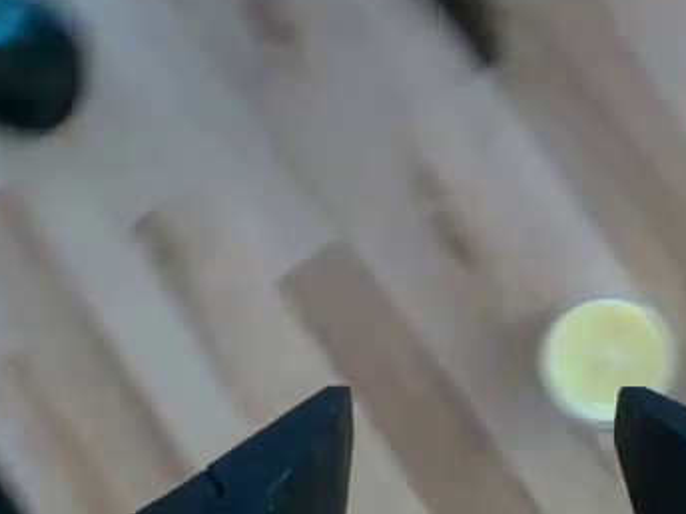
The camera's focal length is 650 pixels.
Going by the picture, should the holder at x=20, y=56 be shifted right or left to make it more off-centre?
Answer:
left
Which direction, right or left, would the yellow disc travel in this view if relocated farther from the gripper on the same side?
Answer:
right
